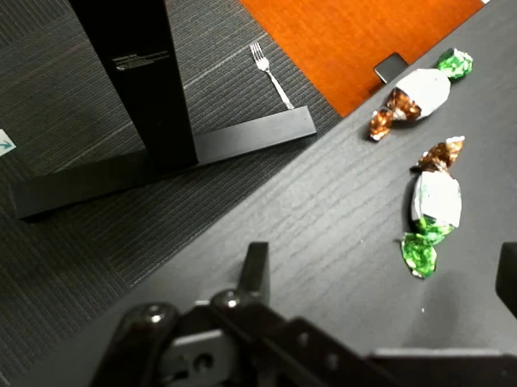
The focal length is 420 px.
Q: Quick one: depth of the fork?
A: 40.6 inches
Q: Teleop here, how wide is the small shiny green sweet at (454, 61) so I can set the jaws?
A: 0.6 inches
